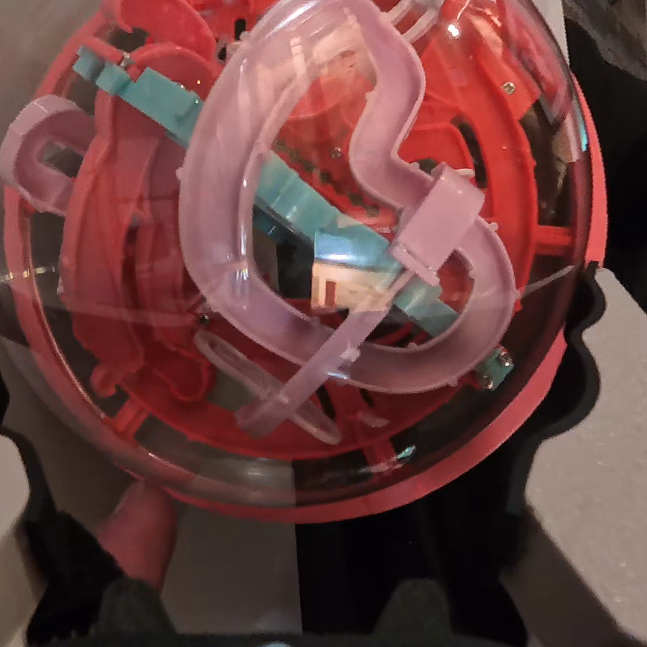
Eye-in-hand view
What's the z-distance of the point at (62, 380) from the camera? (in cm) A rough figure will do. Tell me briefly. About 11 centimeters from the camera.
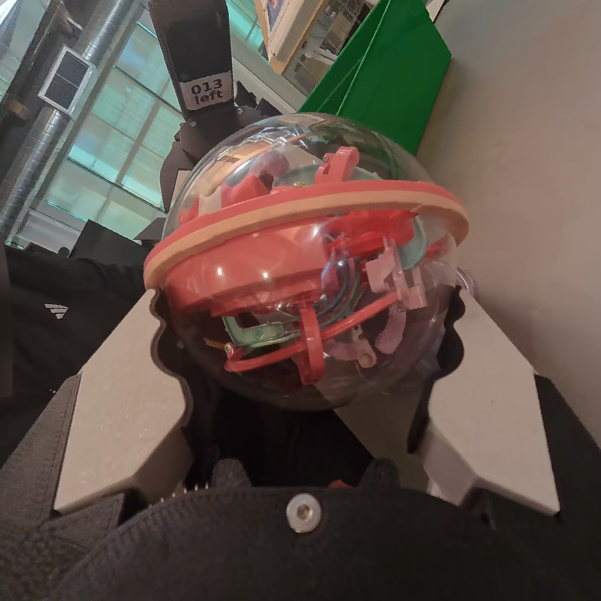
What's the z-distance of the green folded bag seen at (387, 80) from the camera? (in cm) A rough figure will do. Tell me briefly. About 30 centimeters from the camera.
